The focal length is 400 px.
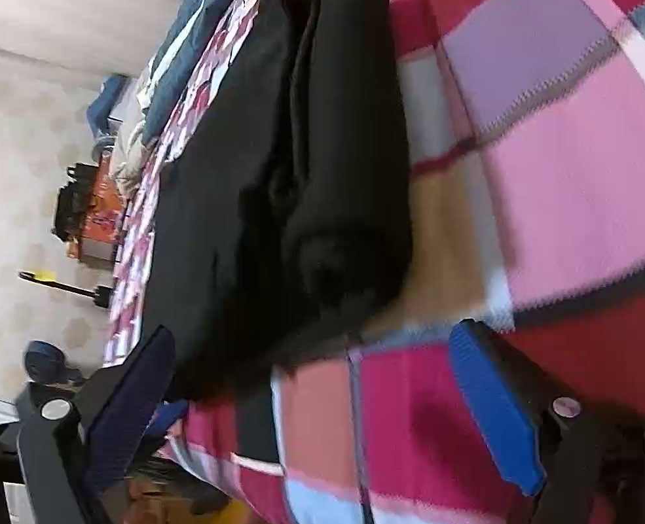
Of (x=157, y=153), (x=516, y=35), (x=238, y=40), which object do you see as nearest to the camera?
(x=516, y=35)

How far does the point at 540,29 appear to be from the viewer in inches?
3.66

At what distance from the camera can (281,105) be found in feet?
0.528

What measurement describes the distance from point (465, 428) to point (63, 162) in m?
2.593

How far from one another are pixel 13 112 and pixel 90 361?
1.614 m

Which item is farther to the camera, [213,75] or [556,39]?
[213,75]

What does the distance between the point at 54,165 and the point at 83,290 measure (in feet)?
2.679

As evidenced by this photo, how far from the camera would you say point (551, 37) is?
0.089 metres

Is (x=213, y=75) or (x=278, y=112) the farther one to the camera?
(x=213, y=75)

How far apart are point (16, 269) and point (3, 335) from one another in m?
0.383

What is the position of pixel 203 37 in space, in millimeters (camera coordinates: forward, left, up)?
(788, 271, 505)

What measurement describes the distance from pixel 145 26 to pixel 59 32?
1.667 feet

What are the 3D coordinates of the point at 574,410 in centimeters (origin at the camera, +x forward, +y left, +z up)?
(6.5, -5.0, -3.1)

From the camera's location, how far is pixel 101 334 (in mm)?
2002

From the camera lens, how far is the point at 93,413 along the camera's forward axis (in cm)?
7.3

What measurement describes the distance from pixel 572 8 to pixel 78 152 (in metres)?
2.615

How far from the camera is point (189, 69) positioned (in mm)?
865

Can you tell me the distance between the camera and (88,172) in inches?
77.58

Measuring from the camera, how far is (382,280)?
13.1cm

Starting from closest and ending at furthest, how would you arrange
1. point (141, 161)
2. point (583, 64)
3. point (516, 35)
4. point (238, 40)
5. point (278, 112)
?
1. point (583, 64)
2. point (516, 35)
3. point (278, 112)
4. point (238, 40)
5. point (141, 161)

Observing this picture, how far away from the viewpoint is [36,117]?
6.396 feet

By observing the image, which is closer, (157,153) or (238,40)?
(238,40)

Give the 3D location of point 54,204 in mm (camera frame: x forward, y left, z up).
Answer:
(1979, 1573, 301)
